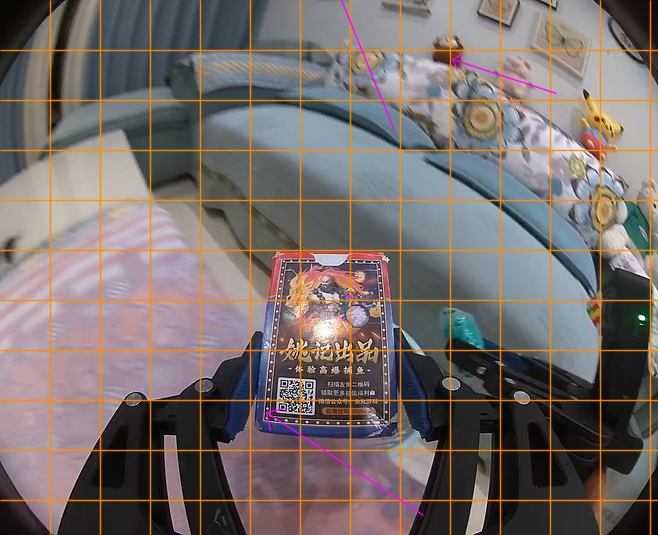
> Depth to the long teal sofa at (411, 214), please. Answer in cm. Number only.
43.9
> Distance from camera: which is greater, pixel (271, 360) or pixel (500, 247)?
pixel (500, 247)
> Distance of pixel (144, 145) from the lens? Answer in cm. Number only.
76.4
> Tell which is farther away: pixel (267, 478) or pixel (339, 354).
pixel (267, 478)
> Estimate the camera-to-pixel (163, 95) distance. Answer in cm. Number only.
86.2
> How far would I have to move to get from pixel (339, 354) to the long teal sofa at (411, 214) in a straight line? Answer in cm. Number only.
39.7
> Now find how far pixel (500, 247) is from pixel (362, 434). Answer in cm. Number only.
49.2
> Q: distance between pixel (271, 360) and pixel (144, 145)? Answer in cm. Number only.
117.0
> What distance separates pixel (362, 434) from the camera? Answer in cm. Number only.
8.7
